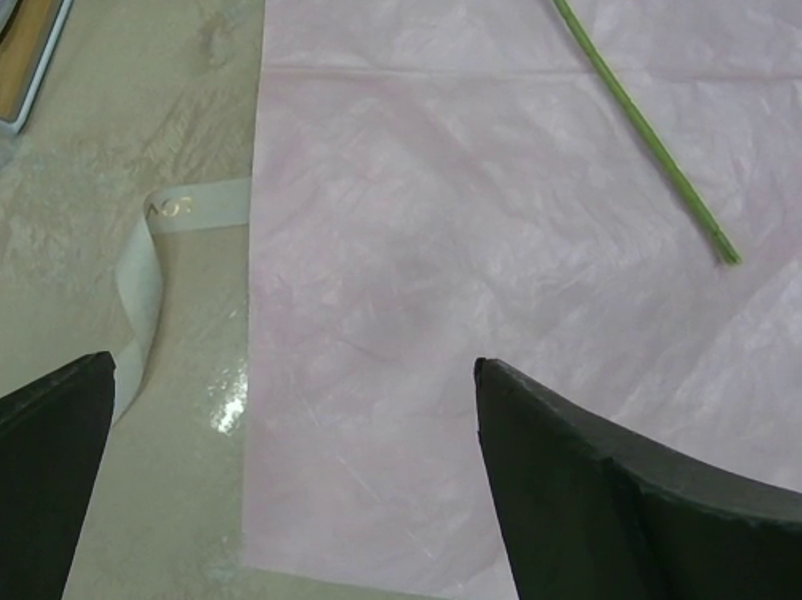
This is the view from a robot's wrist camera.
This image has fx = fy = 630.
The lateral shift required before the jaws line up with the green flower stem at (641, 125) is 16.3 cm to the right.
Counting only the direction the gripper points, the green flower stem at (641, 125) is ahead of the jaw tips by 17.1 cm.
